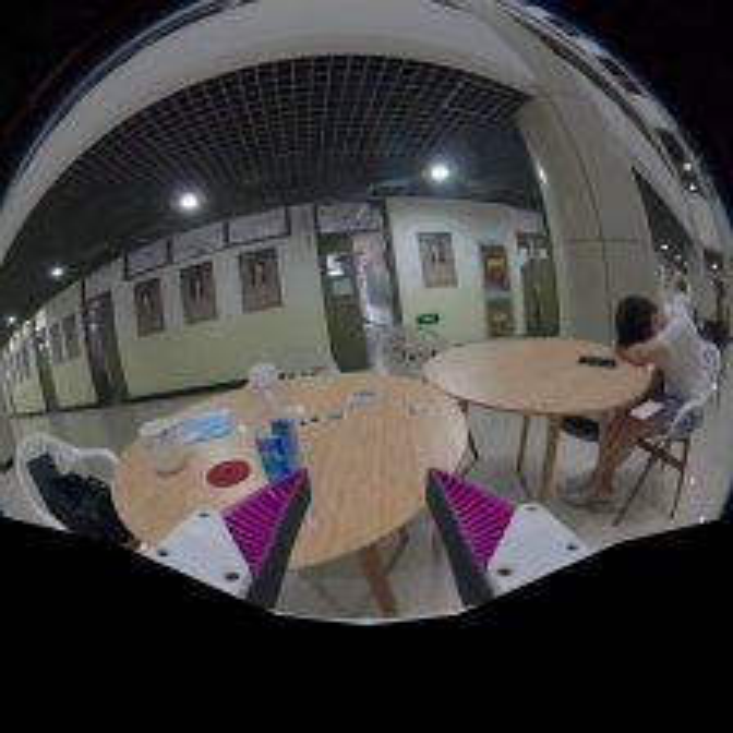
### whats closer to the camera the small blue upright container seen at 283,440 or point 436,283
the small blue upright container seen at 283,440

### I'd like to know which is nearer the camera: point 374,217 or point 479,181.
point 479,181

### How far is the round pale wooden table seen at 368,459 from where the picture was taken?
around 0.49 metres

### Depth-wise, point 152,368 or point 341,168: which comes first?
point 341,168

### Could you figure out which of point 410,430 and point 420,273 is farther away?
point 420,273

